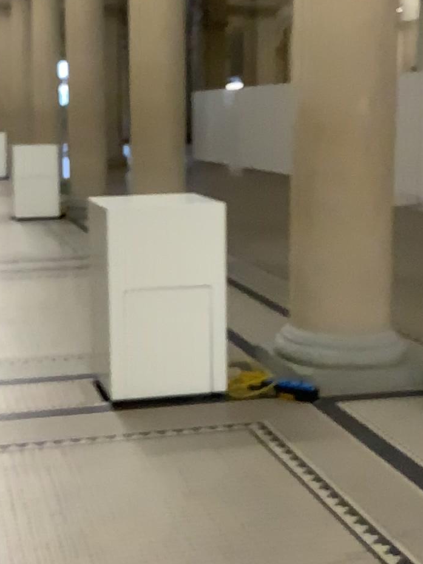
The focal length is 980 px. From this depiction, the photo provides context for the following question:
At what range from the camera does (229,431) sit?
4.47 meters

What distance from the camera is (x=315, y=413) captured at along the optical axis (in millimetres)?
4715

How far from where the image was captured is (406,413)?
4686 millimetres

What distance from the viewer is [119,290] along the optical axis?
188 inches

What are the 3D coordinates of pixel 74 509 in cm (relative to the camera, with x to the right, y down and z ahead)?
(-51, 84, 362)

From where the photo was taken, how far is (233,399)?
4.92 m

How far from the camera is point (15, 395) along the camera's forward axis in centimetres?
488

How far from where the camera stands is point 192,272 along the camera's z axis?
4891 mm

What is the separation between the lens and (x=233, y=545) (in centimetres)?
335

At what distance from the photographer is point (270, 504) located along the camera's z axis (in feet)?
12.1
